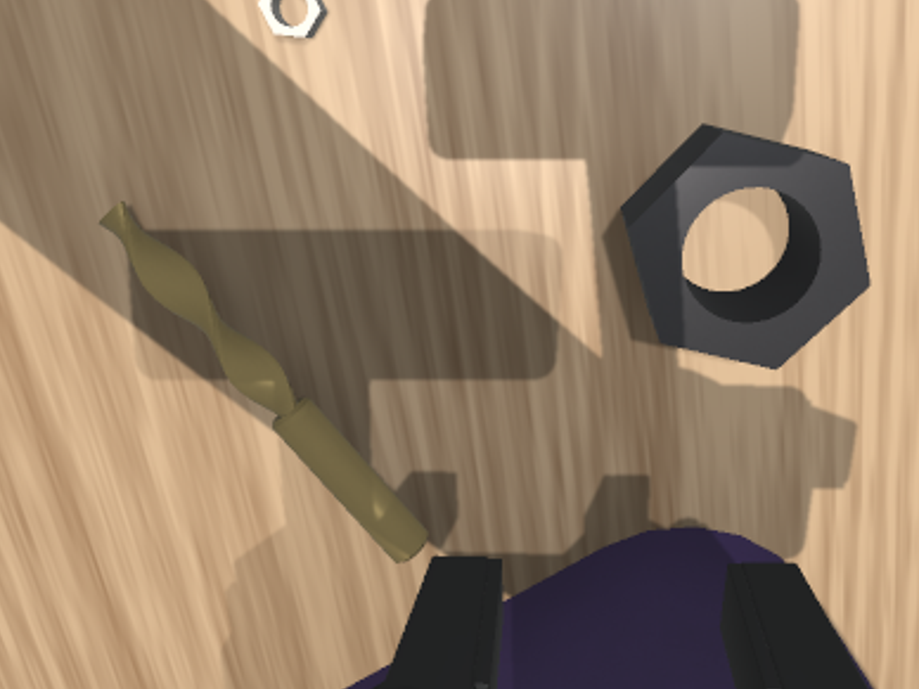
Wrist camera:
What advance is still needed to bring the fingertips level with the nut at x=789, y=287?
That'd be 56 mm.
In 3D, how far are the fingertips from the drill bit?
89 mm away.
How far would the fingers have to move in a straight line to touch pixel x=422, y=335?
Around 77 mm, I'd say.
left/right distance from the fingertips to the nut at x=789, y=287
It's 36 mm to the right.
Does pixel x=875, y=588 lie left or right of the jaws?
Pixel x=875, y=588? right.
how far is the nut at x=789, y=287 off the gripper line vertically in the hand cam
24 mm up relative to the gripper axis.
